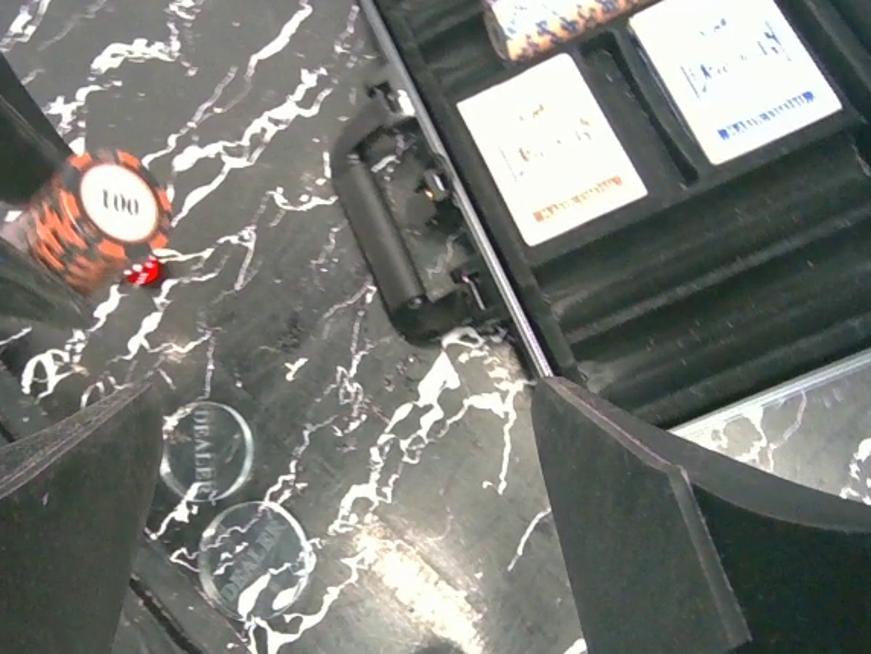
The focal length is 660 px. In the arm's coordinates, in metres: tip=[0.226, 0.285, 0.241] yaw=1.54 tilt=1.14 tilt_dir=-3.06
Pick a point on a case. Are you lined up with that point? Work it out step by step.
Case: at (789, 252)
Spot straight below the gripper: (448, 439)
Offset right in the image ~ 0.172 m
Offset up in the image ~ 0.082 m
Image right, in the arm's axes = (cos(yaw), sin(yaw)) = (cos(1.54), sin(1.54)) = (0.031, 1.000)
Image up, in the arm's axes = (-sin(yaw), cos(yaw)) = (-1.000, 0.031)
Move = offset right * image right + offset up * image up = 0.172 * (0.031, 1.000) + 0.082 * (-1.000, 0.031) = (-0.077, 0.175) m
Target = tip + move = (0.226, 0.285) + (-0.077, 0.175) = (0.149, 0.460) m
Length of the move = sqrt((-0.077)**2 + 0.175**2) = 0.191 m
Lined up (within 0.02 m)? 0.191 >= 0.02, so no
